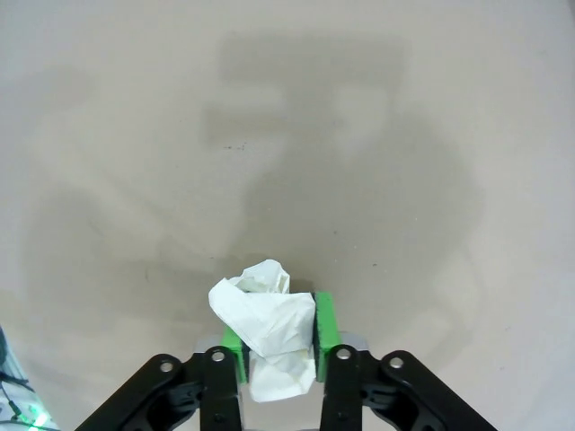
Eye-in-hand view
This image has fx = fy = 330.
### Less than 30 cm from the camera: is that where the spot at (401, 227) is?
Yes

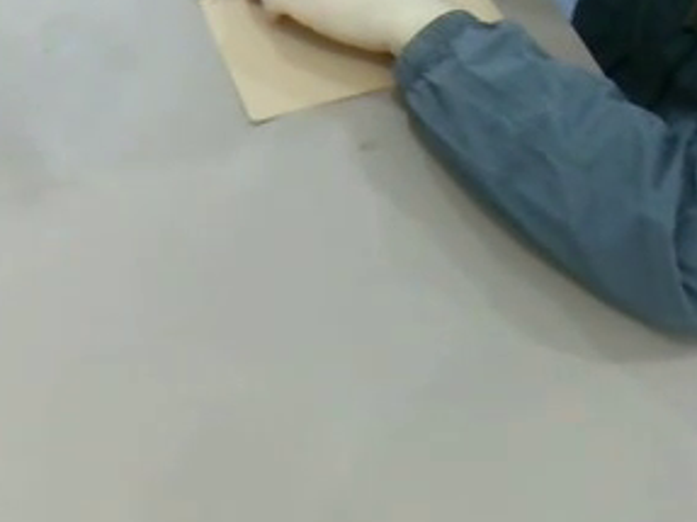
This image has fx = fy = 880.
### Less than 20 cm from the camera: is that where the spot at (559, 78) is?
No

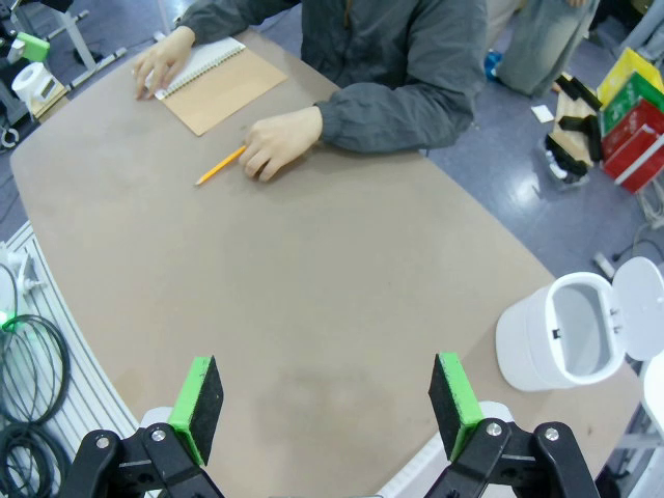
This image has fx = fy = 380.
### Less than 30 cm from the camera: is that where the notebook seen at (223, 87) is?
No

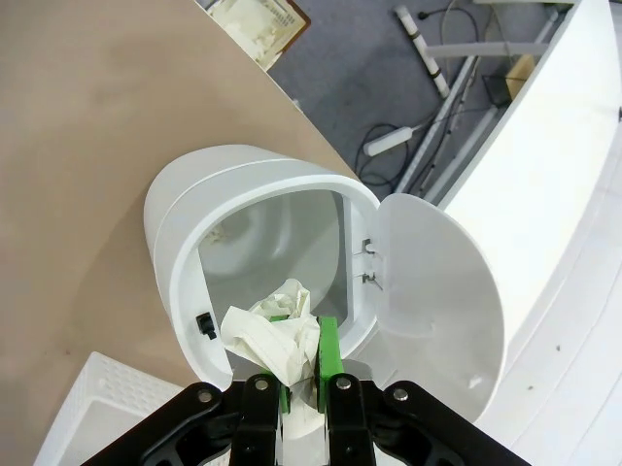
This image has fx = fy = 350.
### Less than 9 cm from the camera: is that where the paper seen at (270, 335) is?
No

